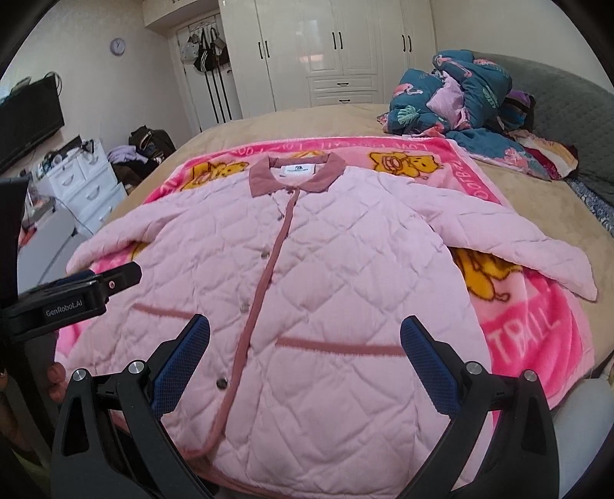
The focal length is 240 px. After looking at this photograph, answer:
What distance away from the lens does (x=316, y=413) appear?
17.3 cm

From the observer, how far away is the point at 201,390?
20.5cm

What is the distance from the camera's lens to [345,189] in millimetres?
467

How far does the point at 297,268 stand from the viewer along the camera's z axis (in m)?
0.323

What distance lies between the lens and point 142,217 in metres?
0.488

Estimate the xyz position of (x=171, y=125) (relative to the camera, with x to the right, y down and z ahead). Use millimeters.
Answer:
(-1784, -1691, 2451)

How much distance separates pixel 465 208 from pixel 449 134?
24.81 inches

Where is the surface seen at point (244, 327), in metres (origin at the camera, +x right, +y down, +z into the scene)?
(-0.071, 0.088, 0.259)

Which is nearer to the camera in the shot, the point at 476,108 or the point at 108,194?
the point at 476,108

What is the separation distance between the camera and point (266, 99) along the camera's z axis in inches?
88.95

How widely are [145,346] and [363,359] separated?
0.267 m

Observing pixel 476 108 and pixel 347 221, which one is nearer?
pixel 347 221

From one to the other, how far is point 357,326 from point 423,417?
4.79 inches

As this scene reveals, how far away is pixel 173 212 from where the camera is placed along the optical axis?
48.0cm

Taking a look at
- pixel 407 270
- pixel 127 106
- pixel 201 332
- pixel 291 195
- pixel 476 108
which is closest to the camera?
pixel 201 332

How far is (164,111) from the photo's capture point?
2.246m

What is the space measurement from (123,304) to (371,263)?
0.395 metres

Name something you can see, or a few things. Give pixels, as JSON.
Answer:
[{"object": "blanket", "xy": [537, 338]}]
